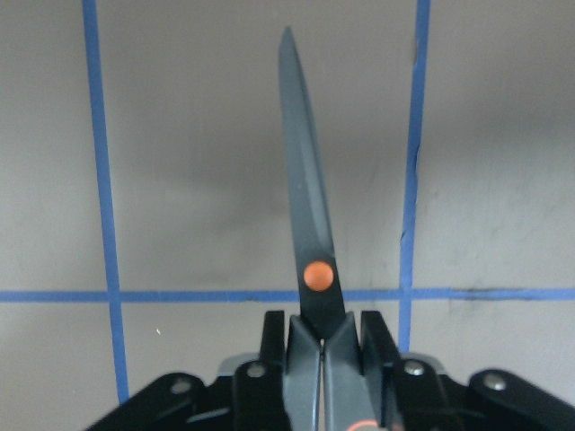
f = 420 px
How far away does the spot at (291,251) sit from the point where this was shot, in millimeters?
322 millimeters, roughly.

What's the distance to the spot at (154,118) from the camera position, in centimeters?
30.9 centimeters, roughly.

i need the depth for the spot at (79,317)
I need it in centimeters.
That's 32.8 centimeters.

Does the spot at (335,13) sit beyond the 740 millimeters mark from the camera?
No.

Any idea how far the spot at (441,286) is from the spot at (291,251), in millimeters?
It's about 122 millimeters.

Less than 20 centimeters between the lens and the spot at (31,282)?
No.

